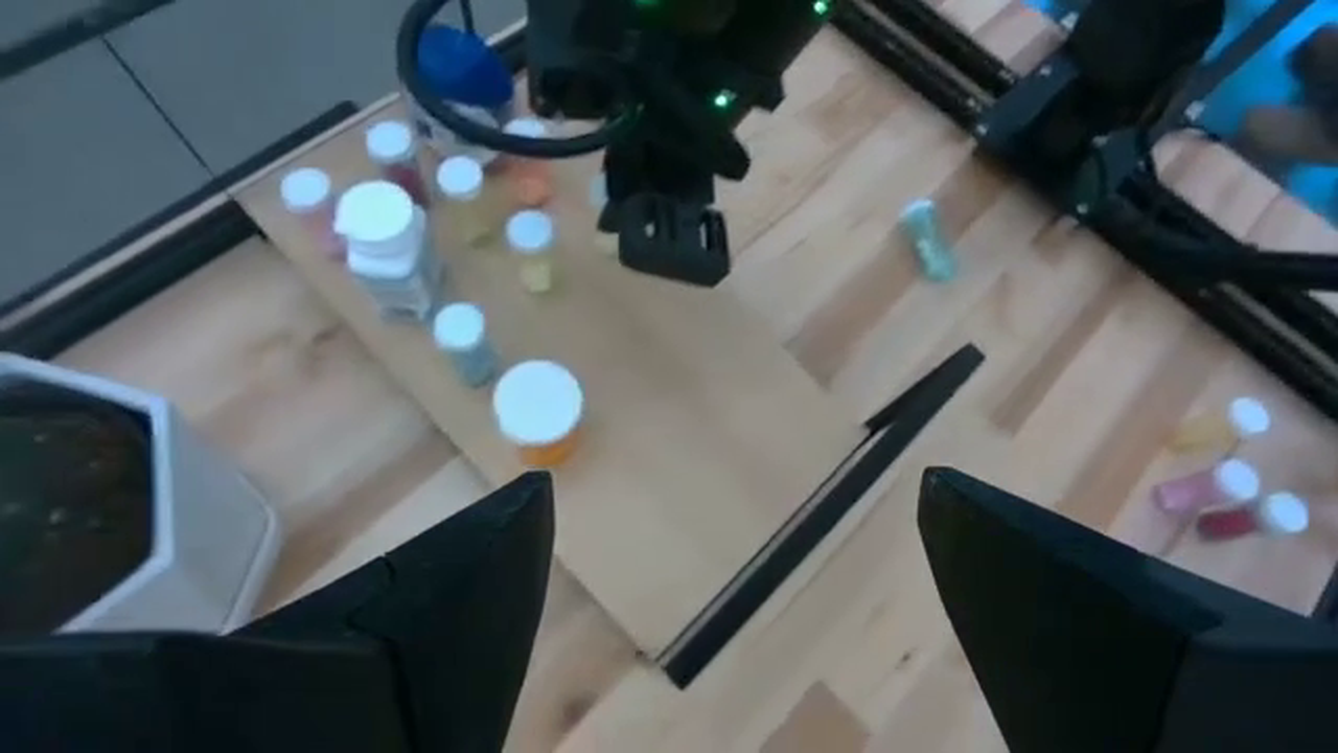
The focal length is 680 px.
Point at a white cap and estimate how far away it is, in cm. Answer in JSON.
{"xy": [536, 396], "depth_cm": 35.1}
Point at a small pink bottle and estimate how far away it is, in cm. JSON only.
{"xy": [1224, 484], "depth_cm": 44.1}
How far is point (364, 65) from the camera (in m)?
1.595
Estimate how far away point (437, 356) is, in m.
0.424
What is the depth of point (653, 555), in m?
0.395
